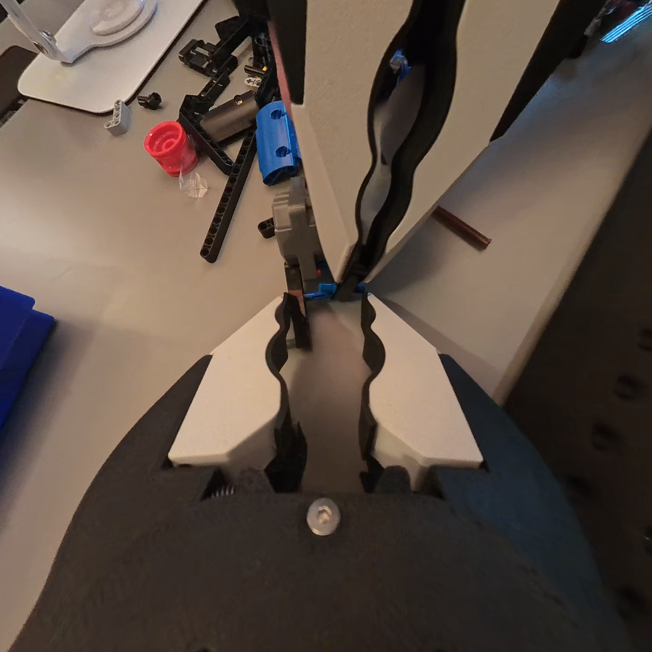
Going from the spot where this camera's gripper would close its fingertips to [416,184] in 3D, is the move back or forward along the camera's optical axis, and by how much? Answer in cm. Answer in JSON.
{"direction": "back", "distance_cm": 6.1}

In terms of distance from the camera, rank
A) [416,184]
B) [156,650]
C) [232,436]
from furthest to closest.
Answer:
1. [416,184]
2. [232,436]
3. [156,650]

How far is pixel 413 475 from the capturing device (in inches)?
2.52

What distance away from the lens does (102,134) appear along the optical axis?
243mm

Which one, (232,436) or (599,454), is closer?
(232,436)

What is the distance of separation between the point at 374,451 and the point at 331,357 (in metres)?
0.079

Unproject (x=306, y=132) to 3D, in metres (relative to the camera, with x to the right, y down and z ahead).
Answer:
(-0.006, -0.055, 0.078)

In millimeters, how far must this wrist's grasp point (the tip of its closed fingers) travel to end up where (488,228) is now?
99

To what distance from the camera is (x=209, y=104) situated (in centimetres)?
21.5

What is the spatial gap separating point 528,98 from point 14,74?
0.509 metres

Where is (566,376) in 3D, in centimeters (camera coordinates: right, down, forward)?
(9.9, 2.1, 11.2)

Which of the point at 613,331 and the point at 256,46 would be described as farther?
the point at 256,46

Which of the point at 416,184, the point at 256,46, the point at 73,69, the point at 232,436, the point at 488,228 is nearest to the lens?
the point at 232,436

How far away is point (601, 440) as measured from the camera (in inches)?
3.98

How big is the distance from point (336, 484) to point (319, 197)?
126mm

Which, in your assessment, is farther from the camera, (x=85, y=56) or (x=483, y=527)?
(x=85, y=56)

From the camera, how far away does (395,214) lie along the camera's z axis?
101 mm

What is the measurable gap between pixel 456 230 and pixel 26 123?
41.6cm

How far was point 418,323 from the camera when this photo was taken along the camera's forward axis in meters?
0.145

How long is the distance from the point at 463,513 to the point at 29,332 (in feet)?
0.817

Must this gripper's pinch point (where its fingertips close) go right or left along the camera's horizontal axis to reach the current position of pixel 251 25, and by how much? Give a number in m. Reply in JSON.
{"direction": "left", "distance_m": 0.062}

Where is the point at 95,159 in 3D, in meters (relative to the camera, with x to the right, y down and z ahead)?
(-0.198, -0.143, 0.235)

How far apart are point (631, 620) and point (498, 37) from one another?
6.90 inches

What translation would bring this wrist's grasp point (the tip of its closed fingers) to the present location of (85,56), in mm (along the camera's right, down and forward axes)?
(-245, -259, 126)

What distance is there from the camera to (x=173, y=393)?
0.079 m

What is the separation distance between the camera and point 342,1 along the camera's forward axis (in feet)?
0.202

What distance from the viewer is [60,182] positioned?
235 millimetres
